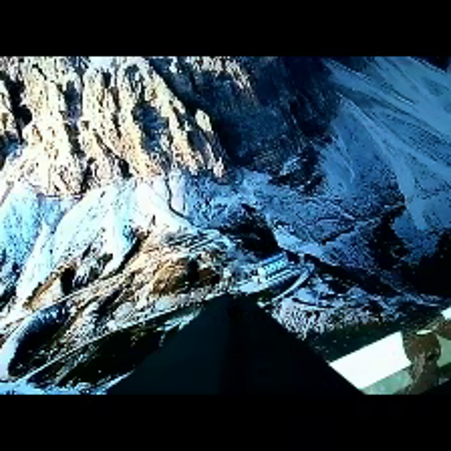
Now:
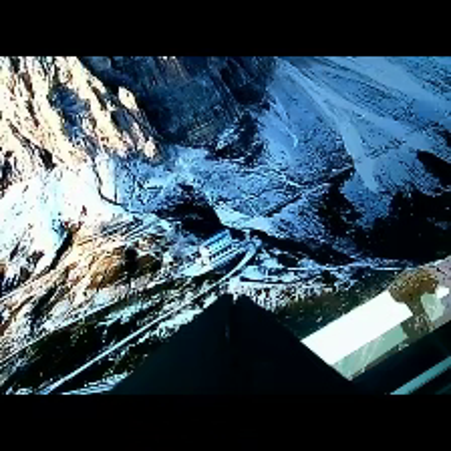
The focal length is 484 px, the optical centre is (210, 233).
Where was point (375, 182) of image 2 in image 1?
[424, 221]
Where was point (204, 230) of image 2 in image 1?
[262, 250]
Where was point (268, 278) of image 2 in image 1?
[319, 302]
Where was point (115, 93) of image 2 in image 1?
[193, 114]
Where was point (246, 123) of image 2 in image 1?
[309, 154]
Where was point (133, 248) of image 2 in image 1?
[196, 260]
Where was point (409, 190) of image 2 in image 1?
out of view
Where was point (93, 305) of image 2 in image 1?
[154, 310]
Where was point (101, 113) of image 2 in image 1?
[178, 132]
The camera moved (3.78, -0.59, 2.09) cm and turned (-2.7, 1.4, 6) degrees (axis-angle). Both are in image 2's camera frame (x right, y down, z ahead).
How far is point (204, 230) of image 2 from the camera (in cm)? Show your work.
Match in image 1: (262, 250)
Lens distortion: small
Corrected for the turn = (262, 250) rotated by (2.7, -1.4, -6) degrees = (250, 222)
Parallax in x = 250 - 204 = 46 px
Pixels from centre = 250 - 210 = 40 px
Depth = (focal length * move right - pixels from centre * move ahead) / parallax = (484 * 3.78 - 40 * 2.09) / 46 = (1829.52 - 83.6) / 46 = 1745.92 / 46 = 38.0 cm
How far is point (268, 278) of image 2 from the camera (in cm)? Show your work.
Match in image 1: (319, 302)
Lens distortion: small
Corrected for the turn = (319, 302) rotated by (2.7, -1.4, -6) degrees = (311, 268)
Parallax in x = 311 - 268 = 43 px
Pixels from centre = 311 - 210 = 101 px
Depth = (focal length * move right - pixels from centre * move ahead) / parallax = (484 * 3.78 - 101 * 2.09) / 43 = (1829.52 - 211.09) / 43 = 1618.43 / 43 = 37.6 cm
